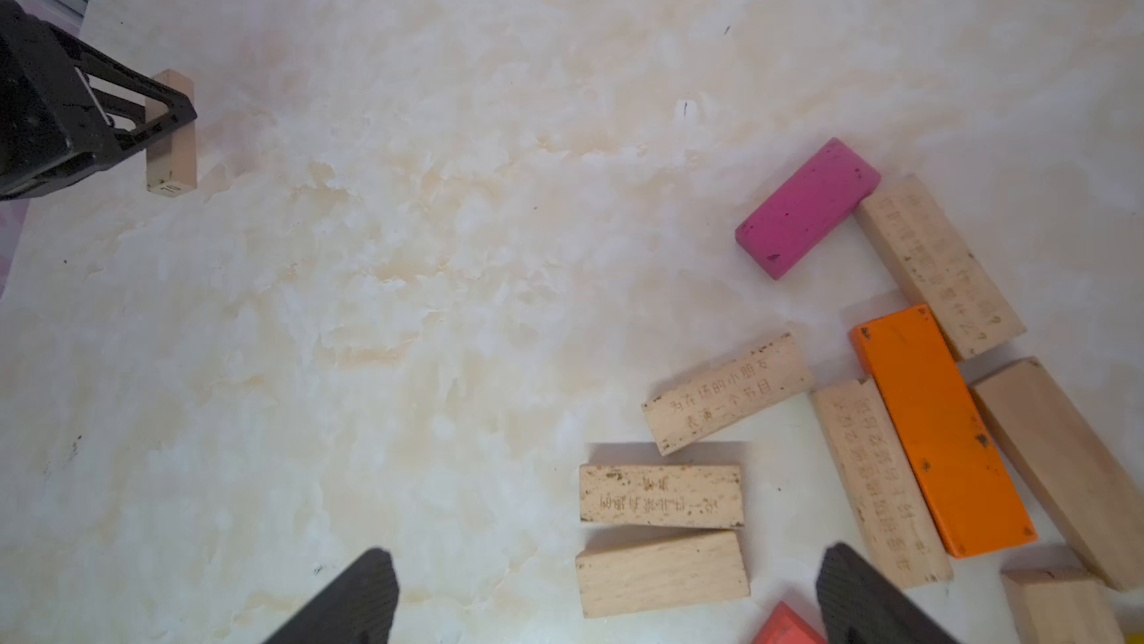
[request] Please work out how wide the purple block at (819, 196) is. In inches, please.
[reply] Roughly 1.2 inches.
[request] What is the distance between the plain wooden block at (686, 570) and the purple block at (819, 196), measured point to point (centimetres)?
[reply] Looks like 16.8 centimetres.
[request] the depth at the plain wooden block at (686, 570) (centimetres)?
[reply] Looks like 19.5 centimetres.
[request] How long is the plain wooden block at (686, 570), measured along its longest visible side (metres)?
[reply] 0.075 metres end to end.
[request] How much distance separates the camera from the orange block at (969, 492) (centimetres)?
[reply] Roughly 17.2 centimetres from the viewpoint.
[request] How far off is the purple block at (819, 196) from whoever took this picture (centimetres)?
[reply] 20.7 centimetres.
